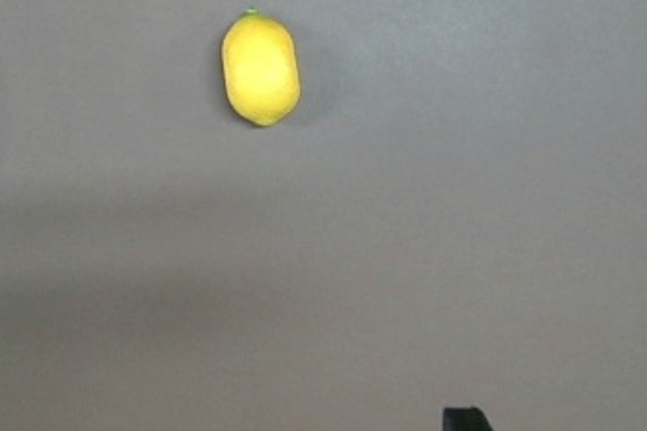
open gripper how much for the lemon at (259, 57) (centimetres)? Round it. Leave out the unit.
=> 6
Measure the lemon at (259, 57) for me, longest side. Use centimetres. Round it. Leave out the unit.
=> 9
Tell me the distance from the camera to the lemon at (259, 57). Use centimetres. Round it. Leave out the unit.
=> 57
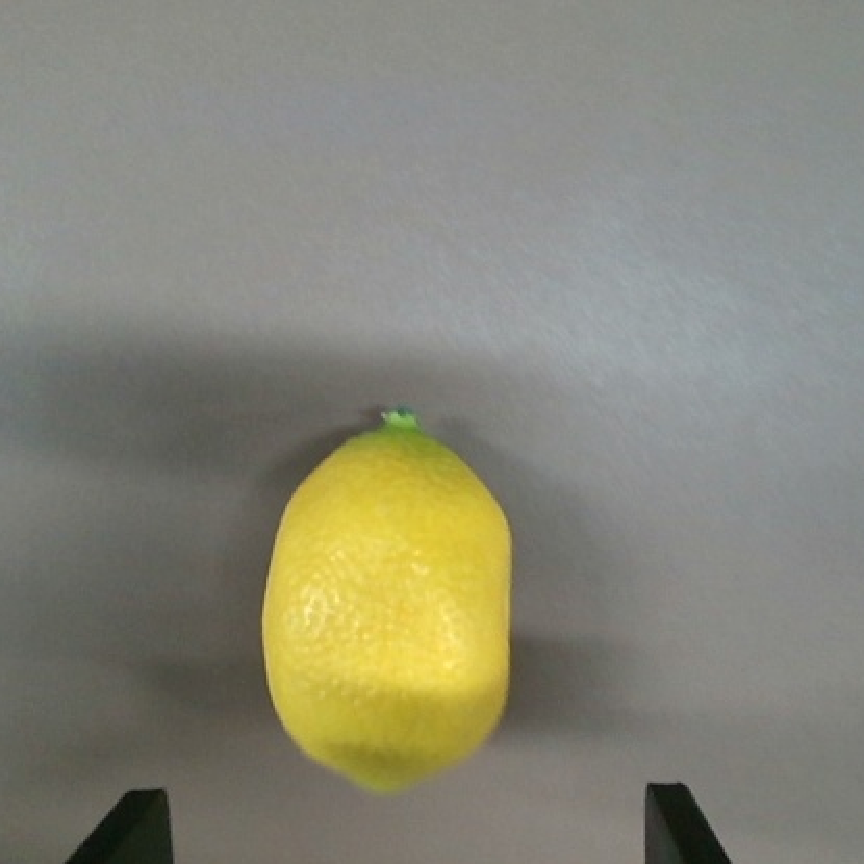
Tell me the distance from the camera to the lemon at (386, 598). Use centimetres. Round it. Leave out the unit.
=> 17
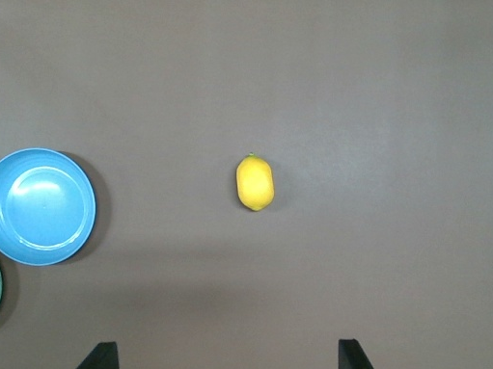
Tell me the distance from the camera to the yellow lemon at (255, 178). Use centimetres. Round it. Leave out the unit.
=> 57
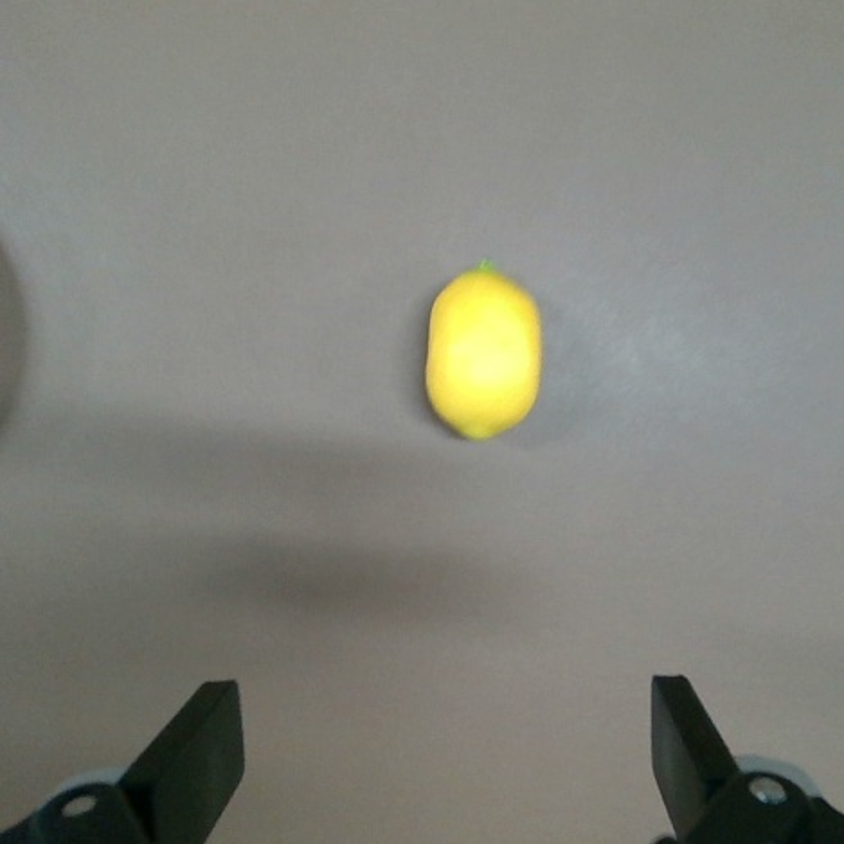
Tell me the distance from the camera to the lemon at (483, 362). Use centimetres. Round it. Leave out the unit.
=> 33
